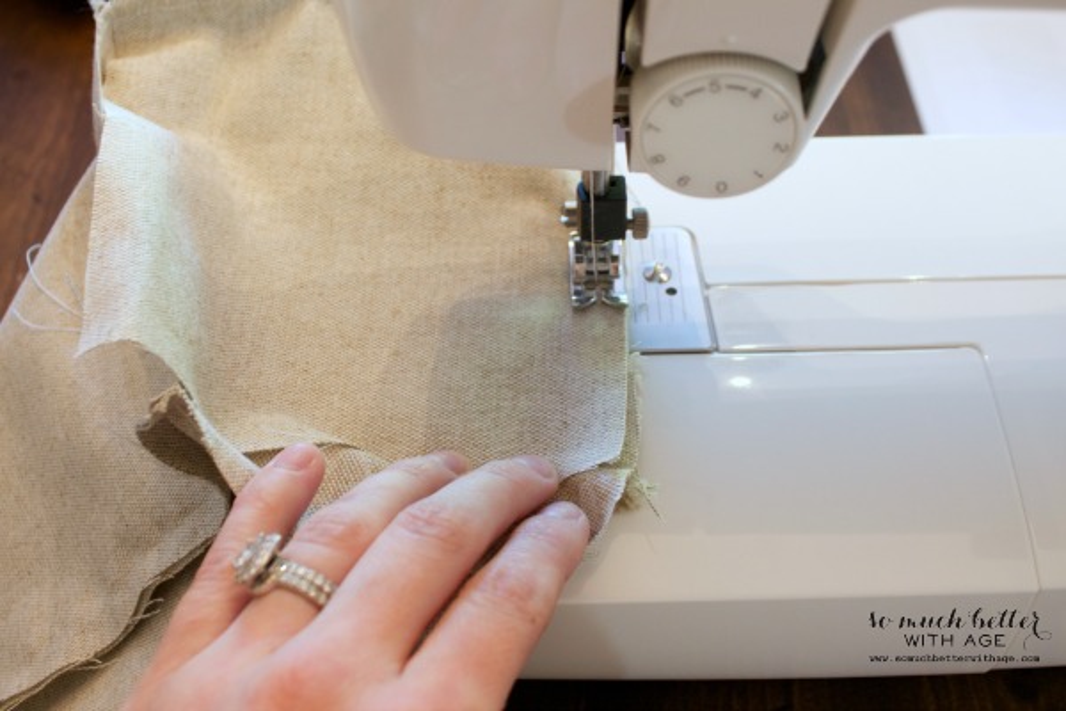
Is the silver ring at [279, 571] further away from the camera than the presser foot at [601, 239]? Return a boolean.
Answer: False
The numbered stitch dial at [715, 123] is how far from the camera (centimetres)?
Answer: Its depth is about 31.4 centimetres.
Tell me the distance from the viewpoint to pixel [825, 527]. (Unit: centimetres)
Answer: Close to 36.3 centimetres.
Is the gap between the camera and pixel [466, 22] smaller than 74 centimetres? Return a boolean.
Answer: True
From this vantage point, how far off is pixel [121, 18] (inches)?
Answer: Depth: 16.9 inches.
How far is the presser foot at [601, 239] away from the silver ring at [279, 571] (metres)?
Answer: roughly 0.124 metres
